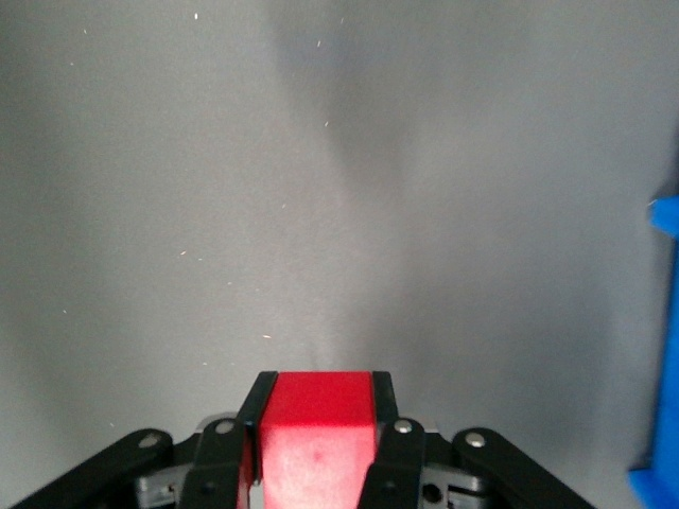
distance camera to point [625, 220]: 283mm
distance camera to point [164, 91]: 248mm
distance camera to point [599, 53]: 242mm
distance camera to point [631, 361]: 330mm
